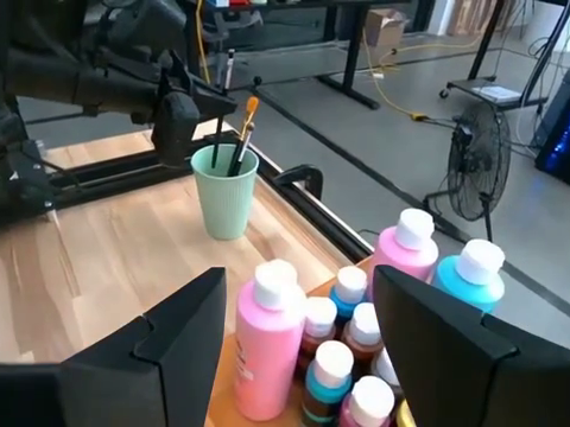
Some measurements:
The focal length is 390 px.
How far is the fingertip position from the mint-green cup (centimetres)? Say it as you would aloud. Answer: thirty-five centimetres
